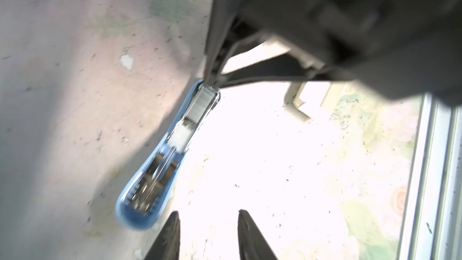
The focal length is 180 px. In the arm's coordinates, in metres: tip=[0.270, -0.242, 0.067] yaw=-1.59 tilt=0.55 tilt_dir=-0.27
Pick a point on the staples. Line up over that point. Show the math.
Staples: at (202, 104)
Where the gripper would land: (196, 183)
Error right in the picture ≈ 0.005 m
Error up in the picture ≈ 0.062 m
Picture right, in the arm's axes = (cos(yaw), sin(yaw)) = (cos(-1.59), sin(-1.59)) = (-0.019, -1.000)
Picture up, in the arm's axes = (-sin(yaw), cos(yaw)) = (1.000, -0.019)
Move = error right × picture right + error up × picture up = 0.005 × (-0.019, -1.000) + 0.062 × (1.000, -0.019) = (0.062, -0.006) m
New position = tip + move = (0.270, -0.242) + (0.062, -0.006) = (0.332, -0.248) m
Distance to move = √(0.062² + (-0.006)²) = 0.062 m
Lined up before the move (within 0.02 m)? 0.062 ≥ 0.02, so no
